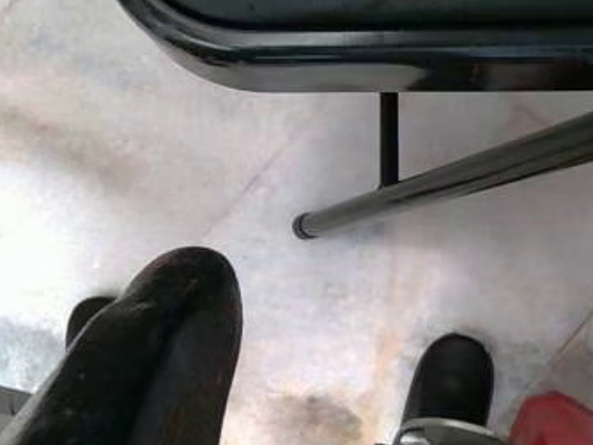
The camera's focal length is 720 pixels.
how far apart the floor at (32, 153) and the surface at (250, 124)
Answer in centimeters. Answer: 21.2
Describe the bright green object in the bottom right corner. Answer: The object in the bottom right corner is red, not green.
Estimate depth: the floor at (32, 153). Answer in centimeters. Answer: 70.8
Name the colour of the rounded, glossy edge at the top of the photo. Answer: Black
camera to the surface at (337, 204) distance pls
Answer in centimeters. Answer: 60.3
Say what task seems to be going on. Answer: Unclear; no task is visible
